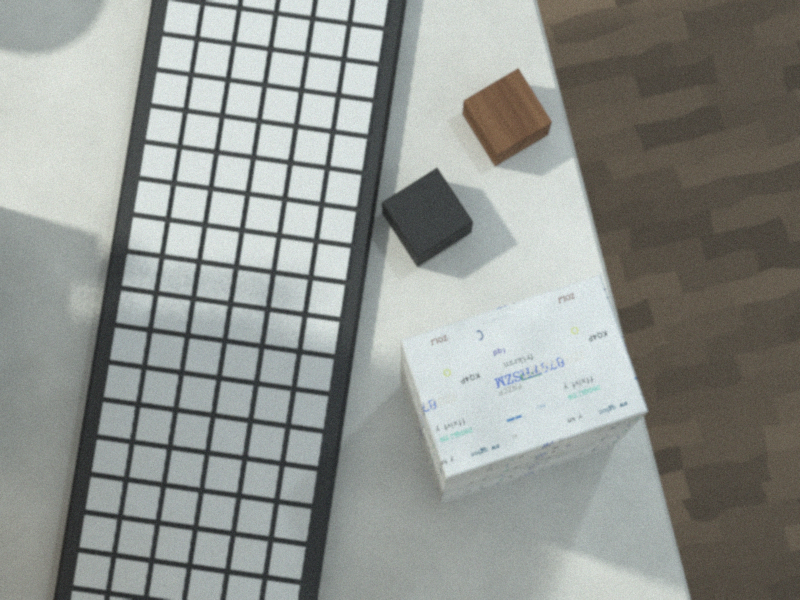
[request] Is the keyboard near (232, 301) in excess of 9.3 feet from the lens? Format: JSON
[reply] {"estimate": false}
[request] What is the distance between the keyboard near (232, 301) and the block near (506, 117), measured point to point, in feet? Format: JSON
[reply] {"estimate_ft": 0.5}
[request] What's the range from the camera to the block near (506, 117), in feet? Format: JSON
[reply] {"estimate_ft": 4.2}
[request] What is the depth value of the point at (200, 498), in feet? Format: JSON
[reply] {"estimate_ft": 4.2}
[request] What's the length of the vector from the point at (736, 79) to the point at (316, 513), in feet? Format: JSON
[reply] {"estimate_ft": 3.0}
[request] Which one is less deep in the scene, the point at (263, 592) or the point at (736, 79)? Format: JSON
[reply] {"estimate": "point at (263, 592)"}
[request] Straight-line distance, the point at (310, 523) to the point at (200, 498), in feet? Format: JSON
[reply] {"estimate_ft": 0.2}
